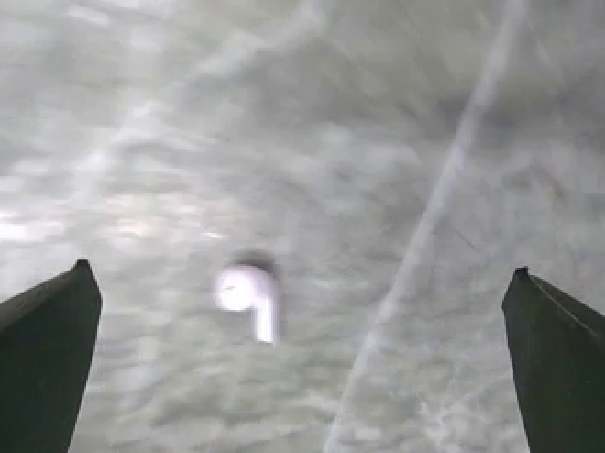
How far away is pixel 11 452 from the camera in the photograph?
11.3 cm

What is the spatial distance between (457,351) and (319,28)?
122mm

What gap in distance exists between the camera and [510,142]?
9.04 inches

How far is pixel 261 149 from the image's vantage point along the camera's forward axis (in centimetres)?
23.6

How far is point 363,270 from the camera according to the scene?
248 mm

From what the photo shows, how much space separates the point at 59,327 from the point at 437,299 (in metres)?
0.149

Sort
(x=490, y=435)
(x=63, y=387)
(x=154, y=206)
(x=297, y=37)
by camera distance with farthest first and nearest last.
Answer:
(x=490, y=435), (x=154, y=206), (x=297, y=37), (x=63, y=387)

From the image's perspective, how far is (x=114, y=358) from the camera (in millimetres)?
267

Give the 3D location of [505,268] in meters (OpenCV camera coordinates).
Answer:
(0.069, 0.014, 0.245)

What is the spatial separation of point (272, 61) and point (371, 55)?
3.1cm

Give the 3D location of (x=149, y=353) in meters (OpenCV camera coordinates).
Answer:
(-0.055, 0.046, 0.265)

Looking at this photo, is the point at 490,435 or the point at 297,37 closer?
the point at 297,37

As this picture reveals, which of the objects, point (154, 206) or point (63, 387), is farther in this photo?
point (154, 206)

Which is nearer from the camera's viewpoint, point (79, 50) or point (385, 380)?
point (79, 50)

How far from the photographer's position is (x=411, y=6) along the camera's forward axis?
21.7cm

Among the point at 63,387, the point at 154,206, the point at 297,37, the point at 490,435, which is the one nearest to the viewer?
the point at 63,387

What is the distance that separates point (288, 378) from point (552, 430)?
15.5 cm

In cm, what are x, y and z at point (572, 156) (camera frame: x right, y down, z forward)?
(8.7, -2.3, 23.0)

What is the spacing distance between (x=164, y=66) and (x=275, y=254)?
0.072m

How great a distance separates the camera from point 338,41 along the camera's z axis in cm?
22.2

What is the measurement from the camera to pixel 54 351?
5.10 inches

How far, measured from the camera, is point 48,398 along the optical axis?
0.127 metres
